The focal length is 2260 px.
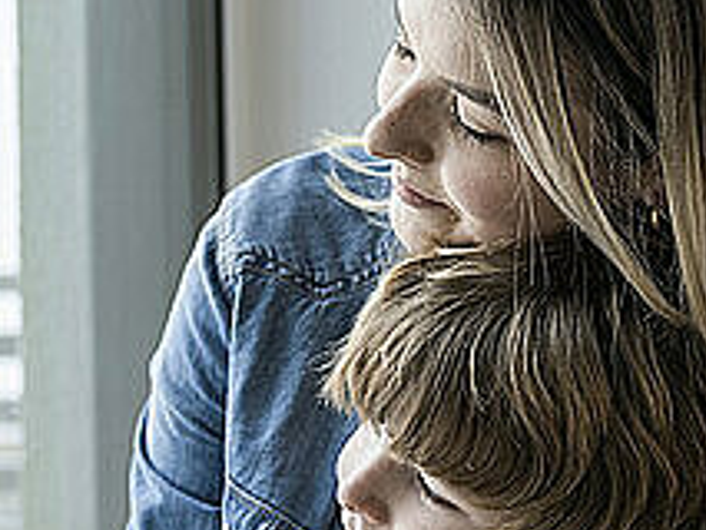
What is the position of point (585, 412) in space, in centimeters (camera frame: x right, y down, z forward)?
(12, 8, 117)

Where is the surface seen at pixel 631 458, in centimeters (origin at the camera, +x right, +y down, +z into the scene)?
(15, 10, 118)

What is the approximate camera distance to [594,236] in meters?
1.19

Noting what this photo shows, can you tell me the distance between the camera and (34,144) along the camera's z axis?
6.75 ft

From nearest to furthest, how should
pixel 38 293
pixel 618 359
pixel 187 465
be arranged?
pixel 618 359
pixel 187 465
pixel 38 293

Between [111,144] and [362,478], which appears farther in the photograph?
[111,144]

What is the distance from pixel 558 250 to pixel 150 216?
1.01m

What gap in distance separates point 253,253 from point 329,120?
0.90m

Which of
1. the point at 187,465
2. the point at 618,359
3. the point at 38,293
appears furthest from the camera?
the point at 38,293

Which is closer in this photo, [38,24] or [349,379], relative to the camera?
[349,379]

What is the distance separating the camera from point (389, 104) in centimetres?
126

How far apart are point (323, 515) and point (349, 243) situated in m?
0.18

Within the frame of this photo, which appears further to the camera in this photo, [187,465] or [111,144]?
[111,144]

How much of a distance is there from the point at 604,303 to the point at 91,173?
0.95 meters

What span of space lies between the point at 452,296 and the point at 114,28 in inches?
38.8

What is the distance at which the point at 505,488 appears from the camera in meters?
1.18

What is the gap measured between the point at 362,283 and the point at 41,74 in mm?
747

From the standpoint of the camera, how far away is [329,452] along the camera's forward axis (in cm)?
135

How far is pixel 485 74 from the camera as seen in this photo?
1220mm

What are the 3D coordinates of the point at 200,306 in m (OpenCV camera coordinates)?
(-0.10, 0.03, 1.42)

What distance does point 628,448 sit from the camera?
1180mm

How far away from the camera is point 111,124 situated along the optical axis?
2114 millimetres

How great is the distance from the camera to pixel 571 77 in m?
1.20
